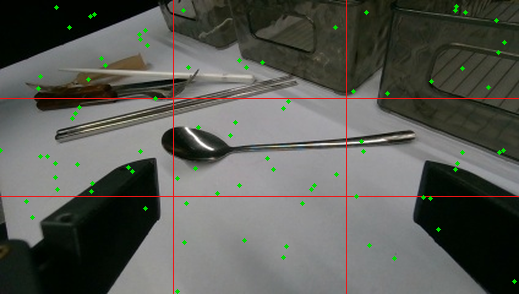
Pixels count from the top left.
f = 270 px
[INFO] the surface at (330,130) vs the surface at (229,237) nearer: surface at (229,237)
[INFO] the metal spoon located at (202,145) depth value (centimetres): 20.3
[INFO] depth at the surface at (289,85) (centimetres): 25.4
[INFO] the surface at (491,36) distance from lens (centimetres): 13.8
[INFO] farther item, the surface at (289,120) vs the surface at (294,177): surface at (289,120)
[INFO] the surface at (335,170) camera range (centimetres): 17.7
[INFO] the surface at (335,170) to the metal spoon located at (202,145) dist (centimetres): 9.9
